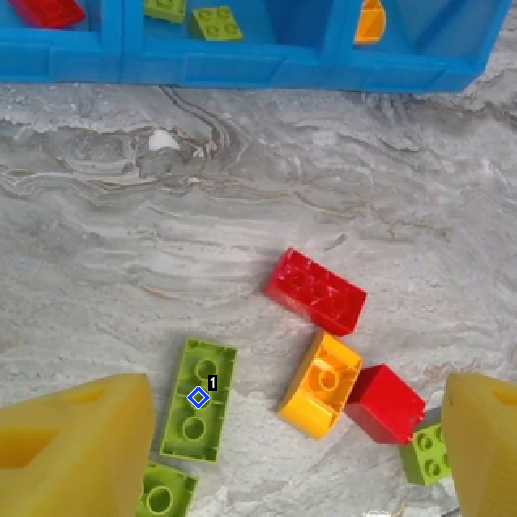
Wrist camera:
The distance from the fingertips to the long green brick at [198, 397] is 8.2 inches.
